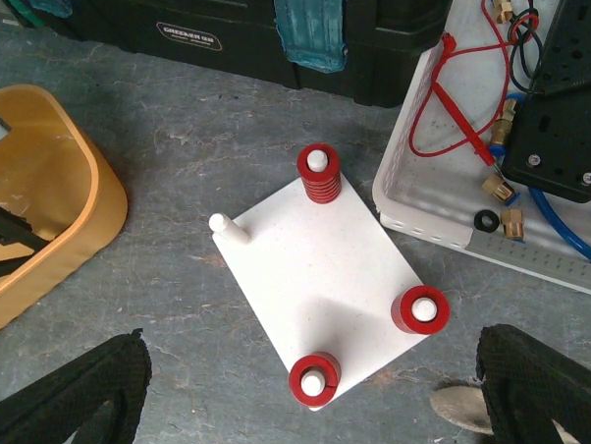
Query: Find the depth of the white peg board near x=321, y=269.
Result: Approx. 11.7 inches
Query: As seen in the photo, which lies farther from the camera: the spot at x=269, y=96 or the spot at x=353, y=77?
Result: The spot at x=269, y=96
Query: What is the true 3D distance from the white peg board near x=321, y=269 to the spot at x=212, y=165?
Result: Approx. 5.6 inches
Query: Of the spot at x=177, y=50 and the spot at x=426, y=26, which sits deeper in the scene?
Result: The spot at x=177, y=50
